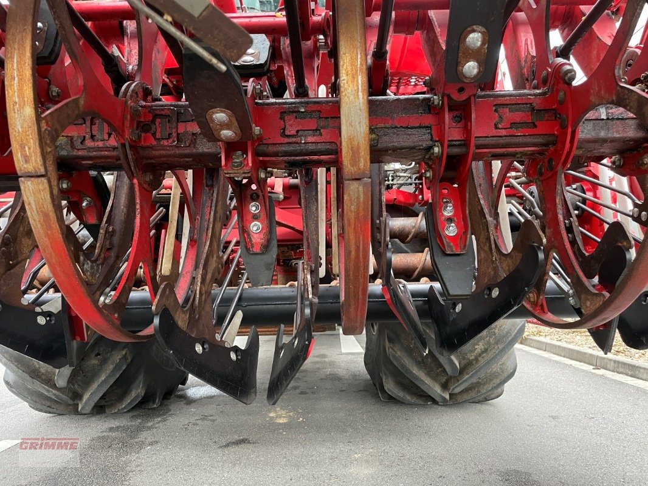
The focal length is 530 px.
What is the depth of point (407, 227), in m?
2.293
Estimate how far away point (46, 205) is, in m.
1.043
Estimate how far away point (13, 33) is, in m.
1.021
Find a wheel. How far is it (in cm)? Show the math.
Pixel: (437, 372)
Opposite edges: (365, 367), (516, 362)
Size in the image = √((516 - 365)² + (367 - 362)²) = 151 px
Physical size ≈ 55.6 cm
Depth = focal length · physical size / size in the image = 530 · 55.6 / 151 = 195.2 cm
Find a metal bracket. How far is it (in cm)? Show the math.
Pixel: (482, 304)
Opposite edges: (435, 338), (543, 262)
Size in the image = √((543 - 435)² + (338 - 262)²) = 132 px
Physical size ≈ 32.8 cm
Depth = focal length · physical size / size in the image = 530 · 32.8 / 132 = 131.7 cm
